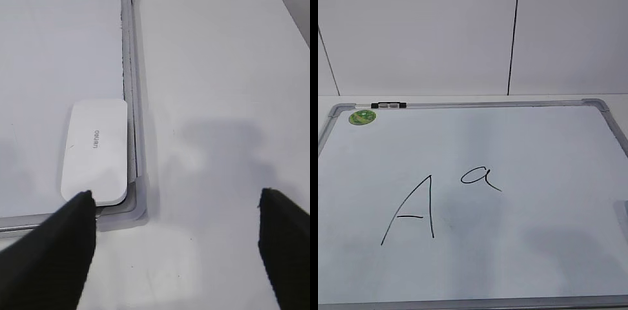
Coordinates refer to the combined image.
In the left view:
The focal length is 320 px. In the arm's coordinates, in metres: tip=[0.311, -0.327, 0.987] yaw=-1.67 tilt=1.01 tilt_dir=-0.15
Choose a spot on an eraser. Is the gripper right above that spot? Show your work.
Eraser: at (95, 150)
Going straight down, the gripper lands at: (156, 293)
Error right in the picture ≈ -0.066 m
Error up in the picture ≈ 0.129 m
Picture right, in the arm's axes = (cos(yaw), sin(yaw)) = (cos(-1.67), sin(-1.67)) = (-0.099, -0.995)
Picture up, in the arm's axes = (-sin(yaw), cos(yaw)) = (0.995, -0.099)
Move = error right × picture right + error up × picture up = -0.066 × (-0.099, -0.995) + 0.129 × (0.995, -0.099) = (0.135, 0.053) m
Target = tip + move = (0.311, -0.327) + (0.135, 0.053) = (0.446, -0.274) m
Distance to move = √(0.135² + 0.053²) = 0.145 m
Lined up (within 0.02 m)? 0.145 ≥ 0.02, so no
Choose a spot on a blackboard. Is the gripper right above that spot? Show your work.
Blackboard: at (36, 78)
Going straight down, the gripper lands at: (156, 293)
Error right in the picture ≈ -0.166 m
Error up in the picture ≈ 0.266 m
Picture right, in the arm's axes = (cos(yaw), sin(yaw)) = (cos(-1.67), sin(-1.67)) = (-0.099, -0.995)
Picture up, in the arm's axes = (-sin(yaw), cos(yaw)) = (0.995, -0.099)
Move = error right × picture right + error up × picture up = -0.166 × (-0.099, -0.995) + 0.266 × (0.995, -0.099) = (0.281, 0.139) m
Target = tip + move = (0.311, -0.327) + (0.281, 0.139) = (0.592, -0.188) m
Distance to move = √(0.281² + 0.139²) = 0.313 m
Lined up (within 0.02 m)? 0.313 ≥ 0.02, so no
